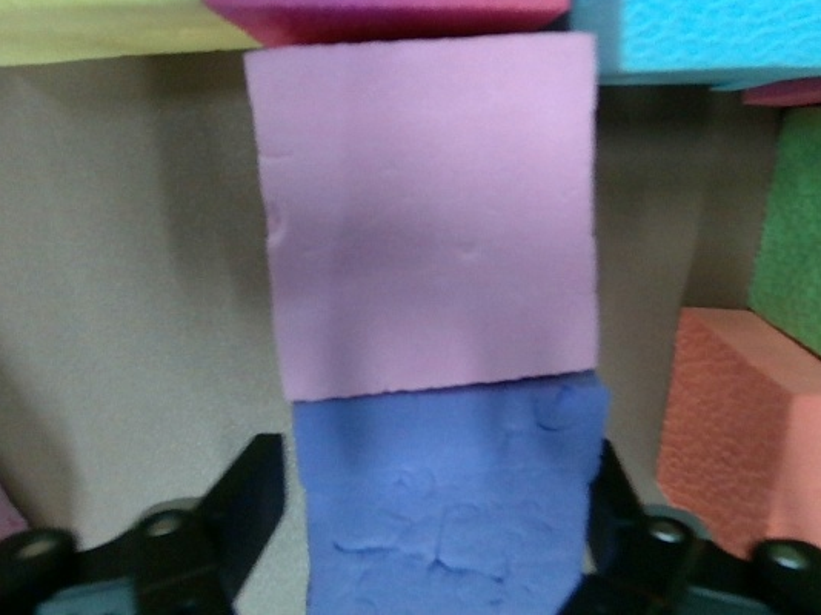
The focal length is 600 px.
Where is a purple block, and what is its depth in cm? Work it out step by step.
Location: (448, 500)
Edge pixels: (307, 511), (589, 491)
Apparent size = sqrt((589 - 307)**2 + (511 - 491)**2) = 283 px
Real size ~ 5.6 cm
Depth = focal length * real size / apparent size = 600 * 5.6 / 283 = 11.9 cm
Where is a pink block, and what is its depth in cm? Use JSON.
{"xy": [432, 216], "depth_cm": 10.3}
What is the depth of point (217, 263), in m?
0.160
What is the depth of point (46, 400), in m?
0.161
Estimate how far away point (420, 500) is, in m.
0.116
